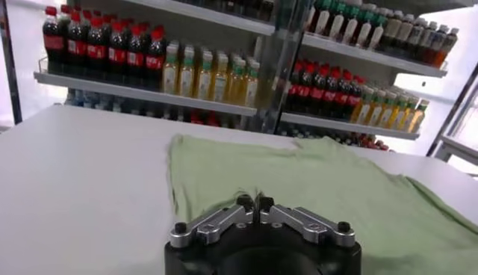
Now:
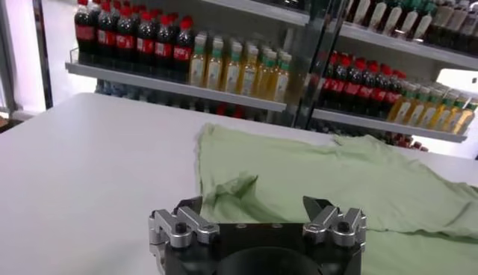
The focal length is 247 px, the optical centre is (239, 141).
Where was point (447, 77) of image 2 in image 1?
[402, 81]
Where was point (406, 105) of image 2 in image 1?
[366, 107]
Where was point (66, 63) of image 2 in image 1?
[35, 73]
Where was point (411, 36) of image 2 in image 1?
[366, 45]
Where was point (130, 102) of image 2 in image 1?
[103, 113]
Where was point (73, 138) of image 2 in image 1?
[48, 150]
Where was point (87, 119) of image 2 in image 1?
[60, 131]
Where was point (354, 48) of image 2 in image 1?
[318, 56]
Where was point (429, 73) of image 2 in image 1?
[388, 78]
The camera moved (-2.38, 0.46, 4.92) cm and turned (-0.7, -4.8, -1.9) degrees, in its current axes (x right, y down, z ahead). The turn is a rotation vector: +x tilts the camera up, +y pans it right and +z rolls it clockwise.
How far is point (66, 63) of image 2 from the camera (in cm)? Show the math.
Match in image 1: (35, 73)
Lens distortion: small
Corrected for the turn = (35, 73) rotated by (0.7, 4.8, 1.9) degrees = (69, 68)
Shift in y = 68 - 63 = 5 px, too small to triangulate
Depth by eye ~ 92.7 cm
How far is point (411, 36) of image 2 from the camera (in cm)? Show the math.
Match in image 1: (366, 45)
Lens distortion: small
Corrected for the turn = (366, 45) rotated by (0.7, 4.8, 1.9) degrees = (398, 42)
Shift in x = 398 - 411 = -13 px
Pixels from centre = 398 - 239 = 159 px
Depth = (focal length * move right - pixels from centre * move ahead) / shift = (247 * (-2.38) - 159 * 4.92) / (-13) = (-587.86 - 782.28) / (-13) = -1370.14 / (-13) = 105.4 cm
